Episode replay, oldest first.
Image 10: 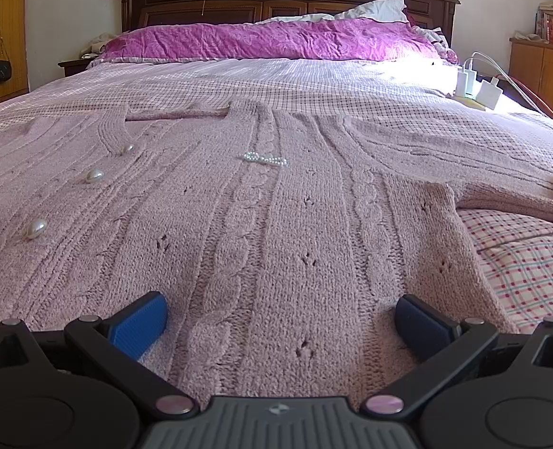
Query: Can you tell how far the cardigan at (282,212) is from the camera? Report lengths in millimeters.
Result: Close to 191 millimetres.
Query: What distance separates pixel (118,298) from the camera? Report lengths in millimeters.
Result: I'd say 130 millimetres.
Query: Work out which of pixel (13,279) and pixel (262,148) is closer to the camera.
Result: That would be pixel (13,279).
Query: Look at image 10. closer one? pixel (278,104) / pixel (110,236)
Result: The closer one is pixel (110,236).
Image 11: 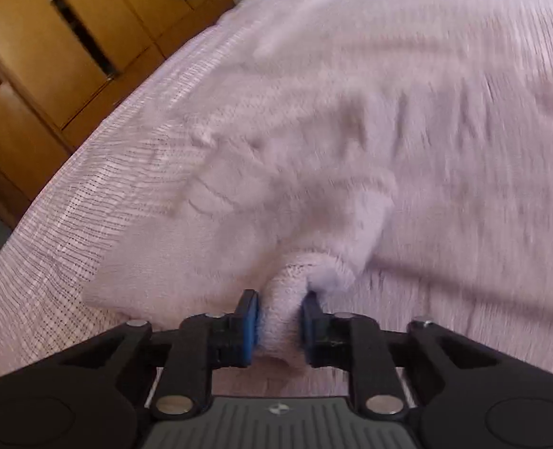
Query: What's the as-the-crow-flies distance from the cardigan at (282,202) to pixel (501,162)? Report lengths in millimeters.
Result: Roughly 136 millimetres.
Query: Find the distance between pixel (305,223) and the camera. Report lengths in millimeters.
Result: Roughly 176 millimetres.
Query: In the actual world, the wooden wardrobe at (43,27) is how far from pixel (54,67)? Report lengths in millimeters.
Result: Somewhere around 230 millimetres.
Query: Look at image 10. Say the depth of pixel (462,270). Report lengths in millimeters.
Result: Somewhere near 146 millimetres.
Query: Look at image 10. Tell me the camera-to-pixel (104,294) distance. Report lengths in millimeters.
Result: Roughly 130 millimetres from the viewpoint.
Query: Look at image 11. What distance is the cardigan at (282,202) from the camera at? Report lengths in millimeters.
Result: The cardigan at (282,202) sits about 204 millimetres away.
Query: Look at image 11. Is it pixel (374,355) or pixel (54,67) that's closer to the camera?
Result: Pretty sure it's pixel (374,355).
